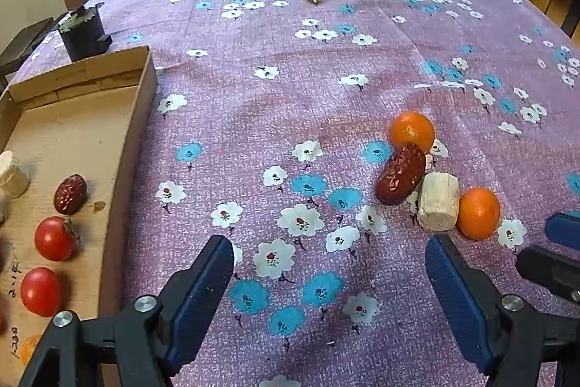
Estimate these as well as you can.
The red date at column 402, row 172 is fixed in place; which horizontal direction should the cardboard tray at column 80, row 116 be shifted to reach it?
Right.

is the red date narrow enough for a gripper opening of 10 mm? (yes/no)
No.

